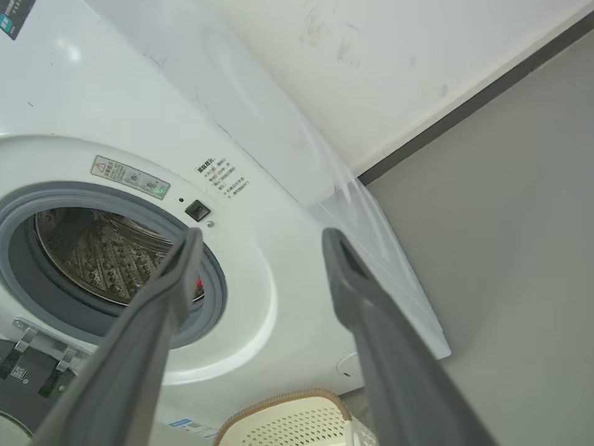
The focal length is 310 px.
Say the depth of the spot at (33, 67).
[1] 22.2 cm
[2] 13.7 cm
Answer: [1] 22.2 cm
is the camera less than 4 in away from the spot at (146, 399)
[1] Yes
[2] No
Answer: [1] Yes
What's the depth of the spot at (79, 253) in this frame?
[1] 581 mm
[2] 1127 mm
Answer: [1] 581 mm
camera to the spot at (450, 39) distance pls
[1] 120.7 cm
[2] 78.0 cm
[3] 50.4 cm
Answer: [2] 78.0 cm
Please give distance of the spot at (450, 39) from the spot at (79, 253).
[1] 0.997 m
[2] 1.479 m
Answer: [1] 0.997 m
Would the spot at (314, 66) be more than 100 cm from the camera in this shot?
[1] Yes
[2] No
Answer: [2] No
